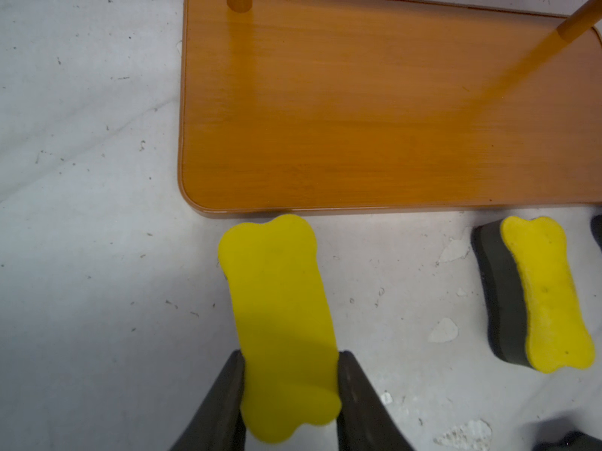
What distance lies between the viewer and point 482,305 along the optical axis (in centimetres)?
14.5

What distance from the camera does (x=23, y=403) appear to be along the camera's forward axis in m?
0.102

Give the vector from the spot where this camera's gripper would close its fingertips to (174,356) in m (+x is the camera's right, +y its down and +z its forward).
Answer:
(-0.056, 0.006, 0.018)

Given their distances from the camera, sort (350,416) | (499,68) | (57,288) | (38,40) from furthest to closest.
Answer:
(499,68), (38,40), (57,288), (350,416)

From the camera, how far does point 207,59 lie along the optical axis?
13.6 centimetres

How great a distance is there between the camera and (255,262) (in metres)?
0.098

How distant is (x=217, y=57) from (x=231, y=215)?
84 millimetres

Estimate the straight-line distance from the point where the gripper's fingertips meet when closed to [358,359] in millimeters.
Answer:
46

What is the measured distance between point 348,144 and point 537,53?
0.163 m

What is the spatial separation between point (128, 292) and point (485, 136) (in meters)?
0.213

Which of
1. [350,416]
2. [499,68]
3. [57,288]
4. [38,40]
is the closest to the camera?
[350,416]

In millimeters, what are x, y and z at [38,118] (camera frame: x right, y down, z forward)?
(-134, -51, 125)

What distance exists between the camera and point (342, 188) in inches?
5.26

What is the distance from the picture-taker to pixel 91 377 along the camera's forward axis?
4.22 inches

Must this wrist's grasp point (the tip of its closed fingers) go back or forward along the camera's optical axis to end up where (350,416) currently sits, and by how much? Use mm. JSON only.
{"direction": "back", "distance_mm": 25}

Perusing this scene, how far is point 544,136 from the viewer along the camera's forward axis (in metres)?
0.166

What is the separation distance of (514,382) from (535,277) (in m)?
0.055

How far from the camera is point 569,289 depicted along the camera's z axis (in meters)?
0.132

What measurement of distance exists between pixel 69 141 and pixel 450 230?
211mm

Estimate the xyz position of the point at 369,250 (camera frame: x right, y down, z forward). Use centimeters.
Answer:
(3.7, 1.3, 13.9)

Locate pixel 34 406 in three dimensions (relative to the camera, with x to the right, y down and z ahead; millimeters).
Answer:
(-110, 70, 102)

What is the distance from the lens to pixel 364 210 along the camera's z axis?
13.5cm

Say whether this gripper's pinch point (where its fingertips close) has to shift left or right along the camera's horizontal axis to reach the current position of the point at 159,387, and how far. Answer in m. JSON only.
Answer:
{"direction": "left", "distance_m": 0.060}

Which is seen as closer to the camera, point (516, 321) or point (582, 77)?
point (516, 321)

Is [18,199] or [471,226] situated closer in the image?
[18,199]

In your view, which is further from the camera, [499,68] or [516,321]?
[499,68]

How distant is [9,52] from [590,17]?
0.358 meters
